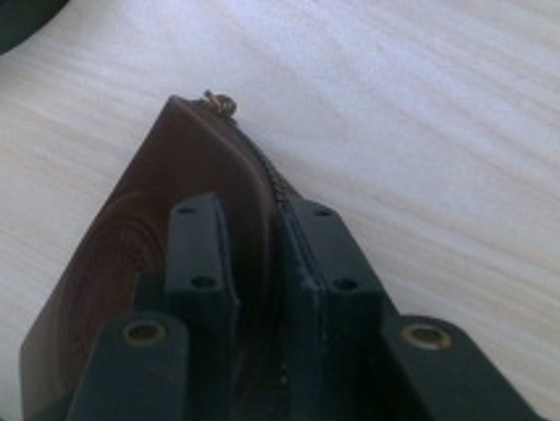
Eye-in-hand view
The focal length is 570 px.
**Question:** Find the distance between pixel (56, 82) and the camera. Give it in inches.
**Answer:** About 7.2 inches.

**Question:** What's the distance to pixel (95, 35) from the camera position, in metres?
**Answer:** About 0.182 metres.

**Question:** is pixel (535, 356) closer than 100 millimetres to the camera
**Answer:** No.

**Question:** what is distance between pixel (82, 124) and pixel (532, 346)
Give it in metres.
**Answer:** About 0.160 metres.

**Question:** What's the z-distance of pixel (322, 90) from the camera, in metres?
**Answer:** About 0.183 metres.

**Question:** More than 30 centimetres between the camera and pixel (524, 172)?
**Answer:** No.

